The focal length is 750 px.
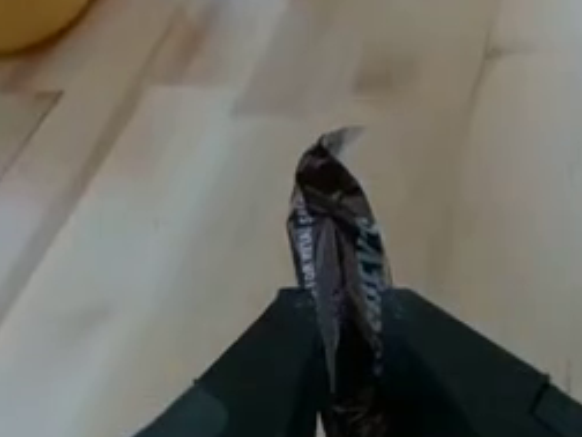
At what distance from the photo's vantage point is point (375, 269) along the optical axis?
4.52 inches

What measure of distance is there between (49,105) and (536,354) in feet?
0.750

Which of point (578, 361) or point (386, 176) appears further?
point (386, 176)

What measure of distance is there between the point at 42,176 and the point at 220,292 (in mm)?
105

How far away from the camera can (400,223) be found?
21.9cm

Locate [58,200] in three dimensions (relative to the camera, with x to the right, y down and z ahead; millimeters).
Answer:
(-85, -7, 271)

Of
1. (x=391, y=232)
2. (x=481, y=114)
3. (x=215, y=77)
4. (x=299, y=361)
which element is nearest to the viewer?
(x=299, y=361)

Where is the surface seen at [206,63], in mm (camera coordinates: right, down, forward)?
(-35, -64, 306)

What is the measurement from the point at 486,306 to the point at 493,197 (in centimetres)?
3.8

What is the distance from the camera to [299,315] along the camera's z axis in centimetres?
9.5

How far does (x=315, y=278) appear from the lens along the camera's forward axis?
0.372 ft

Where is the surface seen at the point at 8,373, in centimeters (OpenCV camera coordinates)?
(-8.3, 4.5, 22.0)

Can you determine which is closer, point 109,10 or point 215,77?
point 215,77

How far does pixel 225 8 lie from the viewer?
1.097 ft

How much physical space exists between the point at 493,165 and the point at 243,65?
0.117 m

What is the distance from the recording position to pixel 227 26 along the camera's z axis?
32.3 cm

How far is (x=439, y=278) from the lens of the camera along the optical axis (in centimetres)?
20.1

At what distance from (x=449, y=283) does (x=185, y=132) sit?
0.122 meters

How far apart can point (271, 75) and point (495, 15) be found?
3.41 inches

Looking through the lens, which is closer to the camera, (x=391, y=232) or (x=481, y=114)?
(x=391, y=232)

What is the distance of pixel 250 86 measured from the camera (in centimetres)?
28.7

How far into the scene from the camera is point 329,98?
0.879ft

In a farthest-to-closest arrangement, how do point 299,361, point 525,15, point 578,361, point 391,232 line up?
1. point 525,15
2. point 391,232
3. point 578,361
4. point 299,361
